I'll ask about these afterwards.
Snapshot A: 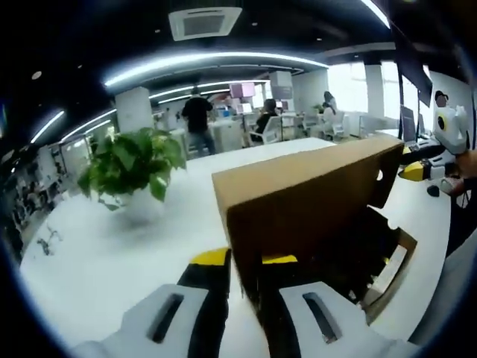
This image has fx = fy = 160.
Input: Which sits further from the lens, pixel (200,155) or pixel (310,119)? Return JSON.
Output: {"answer": "pixel (310,119)"}
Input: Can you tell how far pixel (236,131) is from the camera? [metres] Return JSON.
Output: {"answer_m": 3.05}
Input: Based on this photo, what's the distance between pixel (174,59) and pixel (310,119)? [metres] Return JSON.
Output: {"answer_m": 3.84}
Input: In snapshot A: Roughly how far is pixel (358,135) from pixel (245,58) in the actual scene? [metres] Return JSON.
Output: {"answer_m": 4.31}
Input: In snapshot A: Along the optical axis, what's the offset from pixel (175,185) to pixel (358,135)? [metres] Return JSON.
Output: {"answer_m": 3.20}
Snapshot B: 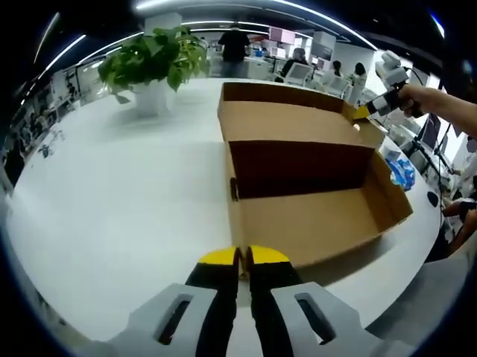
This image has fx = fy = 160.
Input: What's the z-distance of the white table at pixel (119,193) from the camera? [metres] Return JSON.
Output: {"answer_m": 0.22}
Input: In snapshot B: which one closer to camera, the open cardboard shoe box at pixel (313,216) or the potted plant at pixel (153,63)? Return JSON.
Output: {"answer": "open cardboard shoe box"}
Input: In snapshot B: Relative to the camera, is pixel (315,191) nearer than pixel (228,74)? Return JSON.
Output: {"answer": true}
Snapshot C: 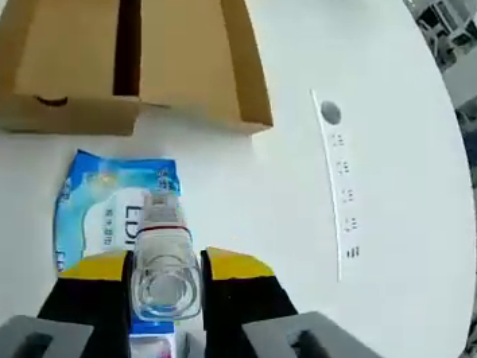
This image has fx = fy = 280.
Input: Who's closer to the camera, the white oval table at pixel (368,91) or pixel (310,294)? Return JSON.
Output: {"answer": "pixel (310,294)"}
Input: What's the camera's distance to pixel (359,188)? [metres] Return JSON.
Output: {"answer_m": 0.41}
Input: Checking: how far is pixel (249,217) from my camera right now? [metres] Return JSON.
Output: {"answer_m": 0.33}
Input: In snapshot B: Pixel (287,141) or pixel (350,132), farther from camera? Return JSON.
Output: {"answer": "pixel (350,132)"}
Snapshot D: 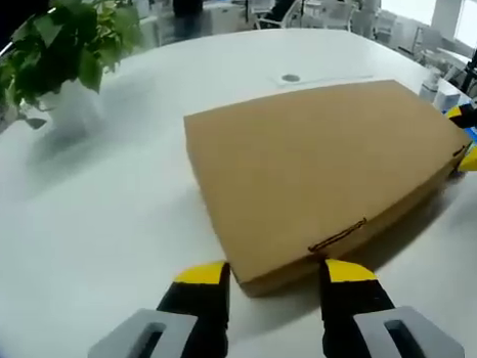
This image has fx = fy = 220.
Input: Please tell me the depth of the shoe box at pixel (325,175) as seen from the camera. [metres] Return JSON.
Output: {"answer_m": 0.13}
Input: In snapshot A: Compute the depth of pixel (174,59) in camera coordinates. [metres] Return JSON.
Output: {"answer_m": 2.83}
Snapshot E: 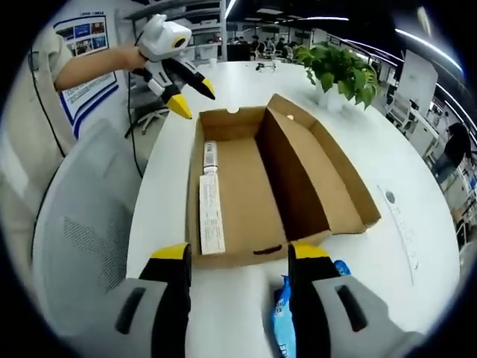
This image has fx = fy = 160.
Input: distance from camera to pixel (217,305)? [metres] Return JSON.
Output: {"answer_m": 0.16}
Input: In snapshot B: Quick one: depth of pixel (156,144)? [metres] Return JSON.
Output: {"answer_m": 0.33}
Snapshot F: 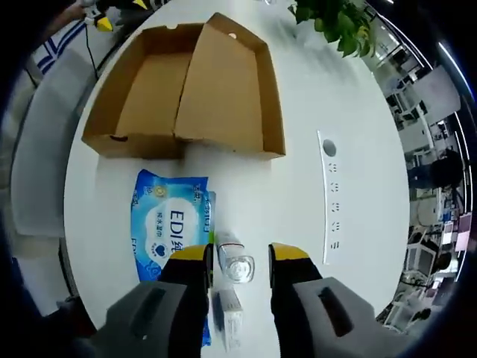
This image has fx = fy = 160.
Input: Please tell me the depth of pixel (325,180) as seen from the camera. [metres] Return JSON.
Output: {"answer_m": 0.29}
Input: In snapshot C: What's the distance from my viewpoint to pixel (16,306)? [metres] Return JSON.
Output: {"answer_m": 0.21}
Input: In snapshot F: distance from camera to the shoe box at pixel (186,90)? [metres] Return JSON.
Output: {"answer_m": 0.17}
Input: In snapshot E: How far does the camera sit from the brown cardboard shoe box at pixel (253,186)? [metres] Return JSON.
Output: {"answer_m": 0.29}
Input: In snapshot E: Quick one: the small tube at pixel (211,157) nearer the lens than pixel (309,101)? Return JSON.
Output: {"answer": true}
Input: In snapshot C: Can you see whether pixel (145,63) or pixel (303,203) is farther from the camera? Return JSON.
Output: {"answer": "pixel (303,203)"}
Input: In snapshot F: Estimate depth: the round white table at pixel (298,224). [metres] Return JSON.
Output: {"answer_m": 0.26}
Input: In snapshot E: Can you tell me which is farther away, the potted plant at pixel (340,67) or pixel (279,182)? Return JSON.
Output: {"answer": "potted plant at pixel (340,67)"}
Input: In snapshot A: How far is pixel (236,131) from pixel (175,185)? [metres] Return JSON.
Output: {"answer_m": 2.57}
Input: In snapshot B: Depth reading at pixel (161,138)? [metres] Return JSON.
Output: {"answer_m": 0.34}
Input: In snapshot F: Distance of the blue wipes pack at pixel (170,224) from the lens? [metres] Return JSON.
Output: {"answer_m": 0.19}
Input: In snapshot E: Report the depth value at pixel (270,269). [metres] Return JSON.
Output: {"answer_m": 0.20}
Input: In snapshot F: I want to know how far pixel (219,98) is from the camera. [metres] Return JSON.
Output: {"answer_m": 0.21}
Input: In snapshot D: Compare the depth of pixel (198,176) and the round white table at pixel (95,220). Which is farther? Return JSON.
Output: {"answer": "round white table at pixel (95,220)"}
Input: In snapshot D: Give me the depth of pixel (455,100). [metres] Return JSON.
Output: {"answer_m": 0.28}
